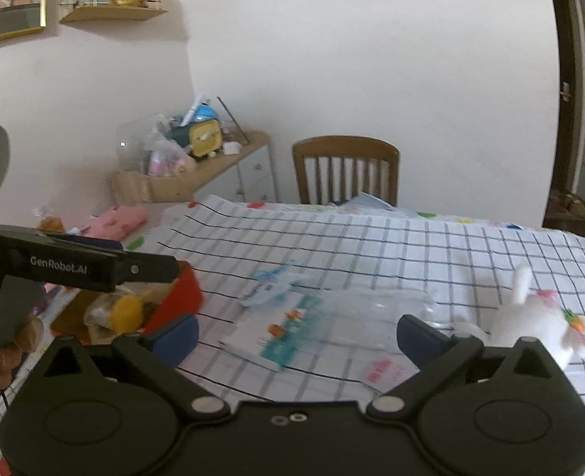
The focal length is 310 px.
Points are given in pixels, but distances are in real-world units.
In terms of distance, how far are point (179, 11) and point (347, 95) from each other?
885 millimetres

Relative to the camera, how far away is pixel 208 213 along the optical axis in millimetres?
674

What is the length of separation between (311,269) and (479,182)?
99.8 cm

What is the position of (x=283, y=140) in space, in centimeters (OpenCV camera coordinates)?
(-4.2, -42.3, 128.2)

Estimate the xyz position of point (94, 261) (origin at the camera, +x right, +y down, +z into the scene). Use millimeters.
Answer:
(-101, 11, 132)

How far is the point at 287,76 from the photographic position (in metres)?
1.13

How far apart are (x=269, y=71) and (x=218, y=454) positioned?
1.32 m

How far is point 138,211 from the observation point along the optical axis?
0.72 metres

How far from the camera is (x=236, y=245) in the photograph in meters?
0.57

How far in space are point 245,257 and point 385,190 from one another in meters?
0.78

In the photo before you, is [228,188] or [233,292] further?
[228,188]

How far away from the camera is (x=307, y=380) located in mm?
299

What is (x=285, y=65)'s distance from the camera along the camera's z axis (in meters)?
1.11

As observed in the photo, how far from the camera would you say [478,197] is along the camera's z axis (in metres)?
1.11

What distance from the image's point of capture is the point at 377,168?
110.0 centimetres

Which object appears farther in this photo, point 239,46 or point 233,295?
point 239,46

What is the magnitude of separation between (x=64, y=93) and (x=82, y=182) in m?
0.30

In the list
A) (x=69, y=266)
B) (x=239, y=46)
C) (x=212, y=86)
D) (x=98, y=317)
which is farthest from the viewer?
(x=212, y=86)

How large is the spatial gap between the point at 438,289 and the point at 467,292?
4.3 cm

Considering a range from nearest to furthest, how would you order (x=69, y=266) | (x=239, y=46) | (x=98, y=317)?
(x=69, y=266) → (x=98, y=317) → (x=239, y=46)

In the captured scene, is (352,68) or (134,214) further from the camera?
(352,68)

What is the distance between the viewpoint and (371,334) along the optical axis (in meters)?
0.34

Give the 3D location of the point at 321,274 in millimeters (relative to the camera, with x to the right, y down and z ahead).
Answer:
(44, 55, 458)
